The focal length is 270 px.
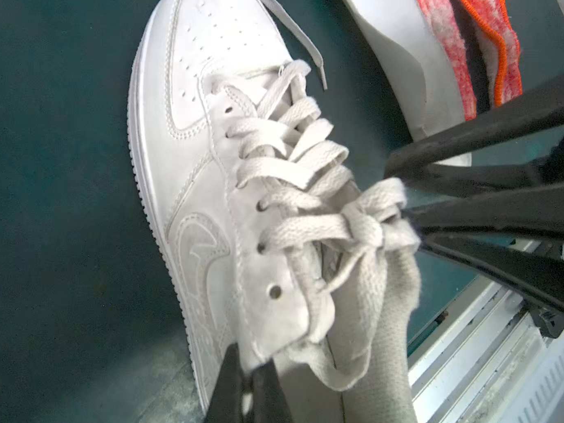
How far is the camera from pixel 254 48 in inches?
5.95

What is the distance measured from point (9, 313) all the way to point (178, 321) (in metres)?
0.084

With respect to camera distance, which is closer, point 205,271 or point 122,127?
point 205,271

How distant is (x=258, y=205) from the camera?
0.109 metres

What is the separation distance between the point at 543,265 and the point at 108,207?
207 millimetres

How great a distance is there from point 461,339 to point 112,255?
0.286 metres

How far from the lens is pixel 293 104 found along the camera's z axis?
0.142 metres

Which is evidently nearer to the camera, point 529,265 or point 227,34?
point 529,265

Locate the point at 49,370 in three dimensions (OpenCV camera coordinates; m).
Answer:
(-0.119, 0.076, 0.126)

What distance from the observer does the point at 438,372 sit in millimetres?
241

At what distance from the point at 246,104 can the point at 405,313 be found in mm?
110

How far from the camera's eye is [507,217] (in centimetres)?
10.9

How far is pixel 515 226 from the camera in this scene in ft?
0.361

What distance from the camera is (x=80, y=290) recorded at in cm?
13.7

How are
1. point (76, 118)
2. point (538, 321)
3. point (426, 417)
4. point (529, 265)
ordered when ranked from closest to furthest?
point (529, 265) → point (76, 118) → point (426, 417) → point (538, 321)

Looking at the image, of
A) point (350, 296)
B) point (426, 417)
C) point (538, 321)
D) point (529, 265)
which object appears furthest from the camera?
point (538, 321)

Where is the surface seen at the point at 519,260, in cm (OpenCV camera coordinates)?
(9.6, 1.9, 12.5)

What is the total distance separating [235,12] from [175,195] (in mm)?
104

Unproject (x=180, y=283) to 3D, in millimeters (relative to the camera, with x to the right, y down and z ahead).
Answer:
(-50, 33, 130)

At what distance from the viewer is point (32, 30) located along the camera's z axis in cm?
14.1

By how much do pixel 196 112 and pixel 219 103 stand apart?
0.012 meters

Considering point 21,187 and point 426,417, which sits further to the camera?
point 426,417

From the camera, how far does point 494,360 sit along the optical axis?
0.272m
